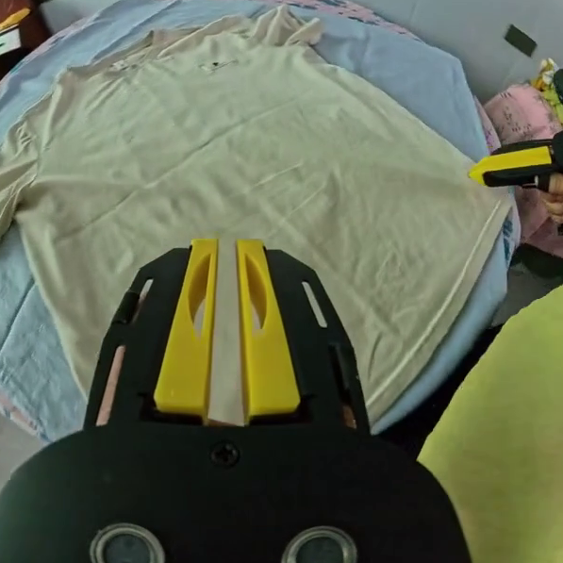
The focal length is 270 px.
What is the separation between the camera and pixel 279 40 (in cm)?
50.6

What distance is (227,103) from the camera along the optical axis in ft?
1.39

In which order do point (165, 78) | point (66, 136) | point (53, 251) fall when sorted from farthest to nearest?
point (165, 78) → point (66, 136) → point (53, 251)

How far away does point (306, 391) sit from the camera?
0.231ft

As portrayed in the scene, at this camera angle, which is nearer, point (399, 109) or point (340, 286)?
point (340, 286)

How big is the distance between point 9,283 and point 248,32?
0.83 m

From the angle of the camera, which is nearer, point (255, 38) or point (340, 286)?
point (340, 286)

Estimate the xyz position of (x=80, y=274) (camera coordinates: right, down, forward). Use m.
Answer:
(-0.273, -0.002, 0.295)

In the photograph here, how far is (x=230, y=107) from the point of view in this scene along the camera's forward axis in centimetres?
41.8

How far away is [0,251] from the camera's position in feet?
0.94

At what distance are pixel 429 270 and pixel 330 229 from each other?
0.530ft

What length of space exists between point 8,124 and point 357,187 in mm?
853

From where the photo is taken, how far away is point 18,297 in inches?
10.83

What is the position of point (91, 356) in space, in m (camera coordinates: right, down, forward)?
(-0.229, 0.101, 0.268)

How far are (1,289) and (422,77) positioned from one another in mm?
1055

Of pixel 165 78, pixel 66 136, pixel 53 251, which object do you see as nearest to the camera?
pixel 53 251

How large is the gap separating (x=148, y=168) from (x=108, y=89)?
30.0 centimetres

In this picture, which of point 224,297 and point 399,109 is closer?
point 224,297

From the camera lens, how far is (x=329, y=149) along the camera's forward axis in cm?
40.5

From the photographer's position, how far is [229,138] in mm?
395

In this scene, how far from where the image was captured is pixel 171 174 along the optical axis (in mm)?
362

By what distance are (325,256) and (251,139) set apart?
0.761 ft

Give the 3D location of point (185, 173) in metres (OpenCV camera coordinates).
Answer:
(-0.145, -0.164, 0.365)
